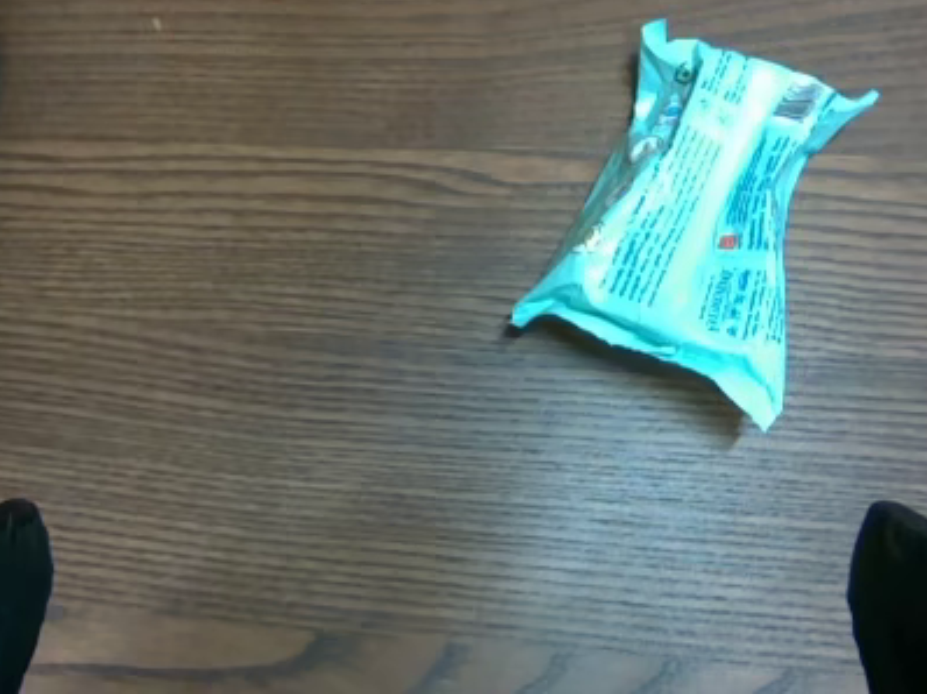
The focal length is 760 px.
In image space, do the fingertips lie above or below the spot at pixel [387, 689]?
Above.
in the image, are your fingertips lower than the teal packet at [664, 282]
Yes.
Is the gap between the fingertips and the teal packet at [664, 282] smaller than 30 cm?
Yes.
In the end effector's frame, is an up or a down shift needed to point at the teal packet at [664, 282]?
Down.
